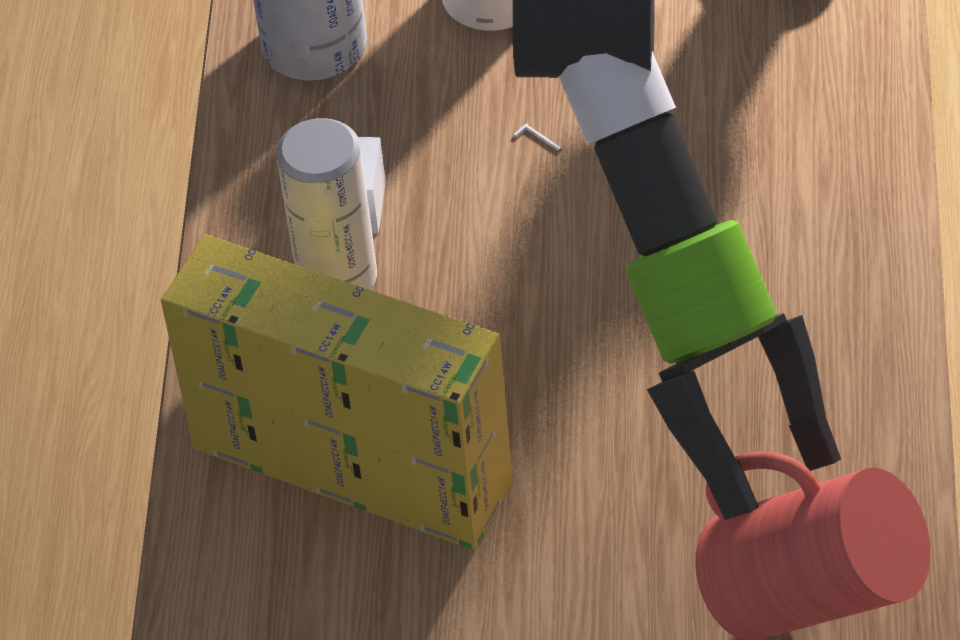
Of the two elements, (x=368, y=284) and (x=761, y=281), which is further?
(x=368, y=284)

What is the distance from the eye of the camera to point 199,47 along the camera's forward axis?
3.14 metres

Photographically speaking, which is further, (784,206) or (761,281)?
(784,206)

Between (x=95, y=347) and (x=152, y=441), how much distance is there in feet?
0.40

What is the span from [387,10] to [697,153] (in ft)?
0.84

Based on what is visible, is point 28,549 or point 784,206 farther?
point 28,549

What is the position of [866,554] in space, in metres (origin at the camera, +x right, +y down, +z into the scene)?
(0.219, 0.133, 1.816)

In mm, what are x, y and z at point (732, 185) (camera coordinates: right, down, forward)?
(169, -90, 2139)

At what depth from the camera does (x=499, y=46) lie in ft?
7.31

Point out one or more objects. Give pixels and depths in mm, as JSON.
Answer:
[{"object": "can", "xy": [327, 201], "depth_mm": 2006}, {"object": "box", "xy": [341, 390], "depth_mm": 1897}]

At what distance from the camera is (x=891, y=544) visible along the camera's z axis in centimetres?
183.4

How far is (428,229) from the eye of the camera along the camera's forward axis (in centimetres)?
213.1

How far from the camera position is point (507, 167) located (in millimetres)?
2160

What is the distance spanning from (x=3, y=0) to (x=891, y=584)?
63.53 inches

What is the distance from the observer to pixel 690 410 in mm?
1818

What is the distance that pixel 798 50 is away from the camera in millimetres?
2210

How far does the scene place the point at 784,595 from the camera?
1845 millimetres

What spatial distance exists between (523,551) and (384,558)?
8.6cm
